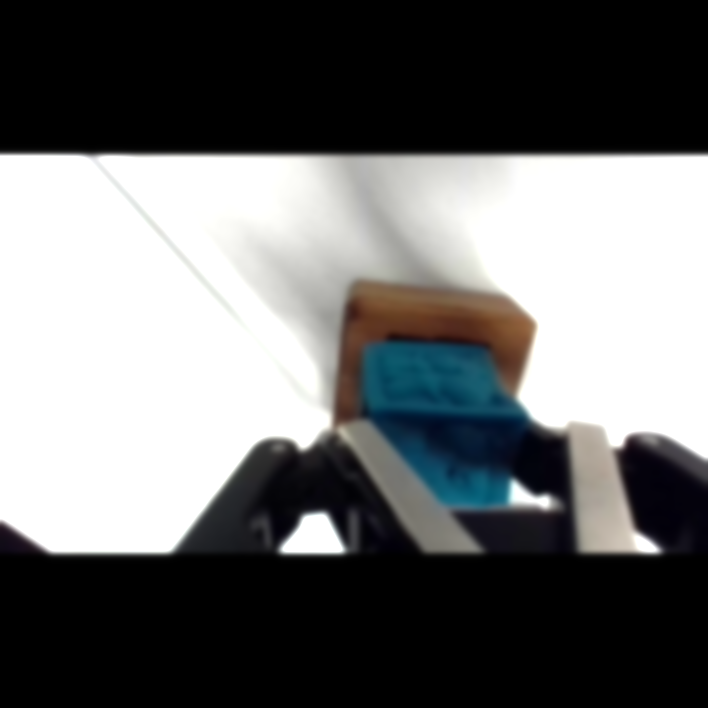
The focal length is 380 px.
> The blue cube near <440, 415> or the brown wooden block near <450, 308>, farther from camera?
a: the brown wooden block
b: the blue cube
a: the brown wooden block
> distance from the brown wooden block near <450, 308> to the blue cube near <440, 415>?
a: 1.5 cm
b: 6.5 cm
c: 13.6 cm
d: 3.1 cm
b: 6.5 cm
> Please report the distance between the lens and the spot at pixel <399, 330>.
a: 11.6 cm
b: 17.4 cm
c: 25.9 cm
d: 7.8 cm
b: 17.4 cm
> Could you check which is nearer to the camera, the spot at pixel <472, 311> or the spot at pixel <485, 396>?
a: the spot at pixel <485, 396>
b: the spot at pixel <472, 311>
a: the spot at pixel <485, 396>
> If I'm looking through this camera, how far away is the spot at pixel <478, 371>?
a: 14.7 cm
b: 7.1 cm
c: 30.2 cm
a: 14.7 cm
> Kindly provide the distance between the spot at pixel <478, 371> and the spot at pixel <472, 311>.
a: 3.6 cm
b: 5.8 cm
a: 3.6 cm
